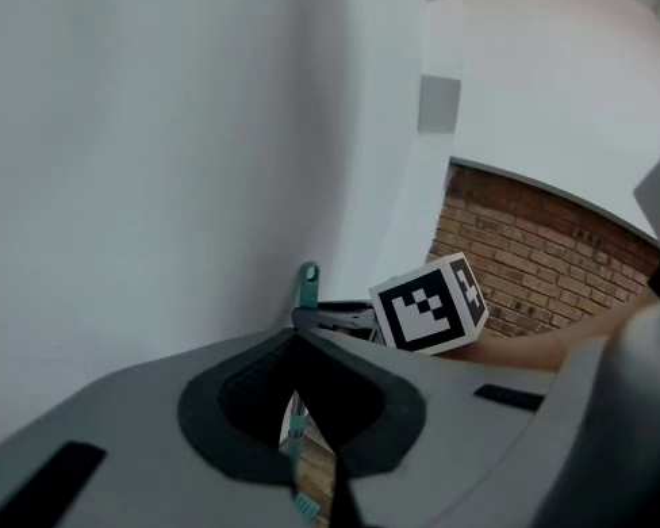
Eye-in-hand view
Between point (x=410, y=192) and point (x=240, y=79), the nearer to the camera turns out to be point (x=240, y=79).
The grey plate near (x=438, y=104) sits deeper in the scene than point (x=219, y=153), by 487 mm.
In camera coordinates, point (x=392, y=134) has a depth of 421 mm.
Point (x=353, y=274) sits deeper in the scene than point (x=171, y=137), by 456 mm.
